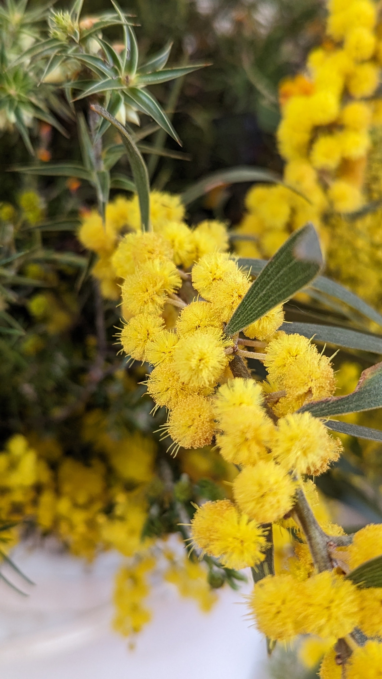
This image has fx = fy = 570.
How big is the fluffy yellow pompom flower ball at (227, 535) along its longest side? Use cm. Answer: 1.2 centimetres
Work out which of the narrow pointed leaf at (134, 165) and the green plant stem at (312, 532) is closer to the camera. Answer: the green plant stem
